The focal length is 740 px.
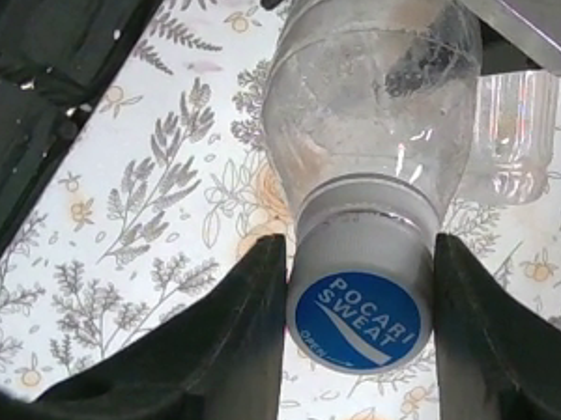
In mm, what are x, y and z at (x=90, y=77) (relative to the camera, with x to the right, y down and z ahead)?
(-95, -68, 383)

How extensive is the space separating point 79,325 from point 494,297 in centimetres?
34.1

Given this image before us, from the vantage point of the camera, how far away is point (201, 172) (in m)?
0.40

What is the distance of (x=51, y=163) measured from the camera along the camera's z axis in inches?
15.43

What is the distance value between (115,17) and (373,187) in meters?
0.27

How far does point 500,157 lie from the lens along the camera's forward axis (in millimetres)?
414

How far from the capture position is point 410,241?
14.0cm

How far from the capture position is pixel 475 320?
9.7 centimetres

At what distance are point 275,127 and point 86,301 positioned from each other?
0.842ft

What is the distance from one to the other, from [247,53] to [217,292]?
0.29 metres

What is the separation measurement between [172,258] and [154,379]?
1.089 feet

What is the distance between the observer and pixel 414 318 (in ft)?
0.44

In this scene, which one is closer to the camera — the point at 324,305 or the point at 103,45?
the point at 324,305

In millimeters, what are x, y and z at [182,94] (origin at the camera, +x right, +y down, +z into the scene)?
(-50, -61, 387)

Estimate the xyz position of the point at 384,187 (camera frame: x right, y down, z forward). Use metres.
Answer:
(0.021, -0.005, 0.148)

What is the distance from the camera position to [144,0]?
14.82 inches

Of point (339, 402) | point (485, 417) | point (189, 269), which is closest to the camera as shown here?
point (485, 417)

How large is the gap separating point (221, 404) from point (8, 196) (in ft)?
1.14

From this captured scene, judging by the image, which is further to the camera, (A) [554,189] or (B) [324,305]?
(A) [554,189]

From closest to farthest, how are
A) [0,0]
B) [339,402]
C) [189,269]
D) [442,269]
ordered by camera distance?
[442,269], [0,0], [189,269], [339,402]

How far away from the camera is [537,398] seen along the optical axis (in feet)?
0.23

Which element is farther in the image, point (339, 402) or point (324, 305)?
point (339, 402)

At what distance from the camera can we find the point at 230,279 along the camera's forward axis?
0.12 m
